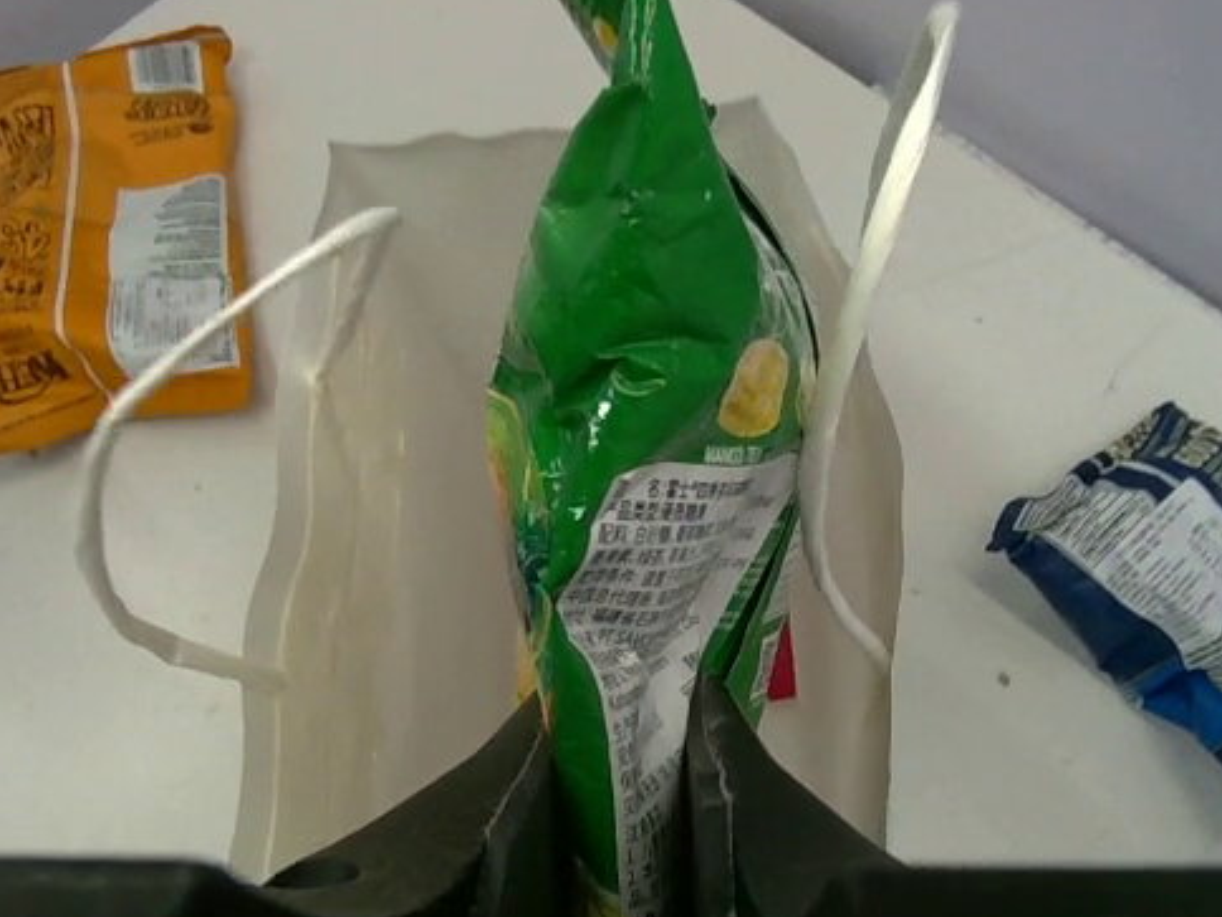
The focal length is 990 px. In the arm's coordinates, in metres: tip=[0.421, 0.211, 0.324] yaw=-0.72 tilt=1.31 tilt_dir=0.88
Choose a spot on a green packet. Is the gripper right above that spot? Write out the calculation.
Green packet: at (655, 375)
Where the gripper would land: (638, 695)
Offset right in the picture ≈ 0.011 m
Offset up in the picture ≈ 0.009 m
Picture right, in the arm's axes = (cos(yaw), sin(yaw)) = (cos(-0.72), sin(-0.72)) = (0.752, -0.659)
Picture up, in the arm's axes = (-sin(yaw), cos(yaw)) = (0.659, 0.752)
Move = offset right × picture right + offset up × picture up = 0.011 × (0.752, -0.659) + 0.009 × (0.659, 0.752) = (0.014, 0.000) m
New position = tip + move = (0.421, 0.211) + (0.014, 0.000) = (0.435, 0.211) m
Distance to move = √(0.014² + 0.000²) = 0.014 m
Lined up (within 0.02 m)? 0.014 < 0.02, so yes
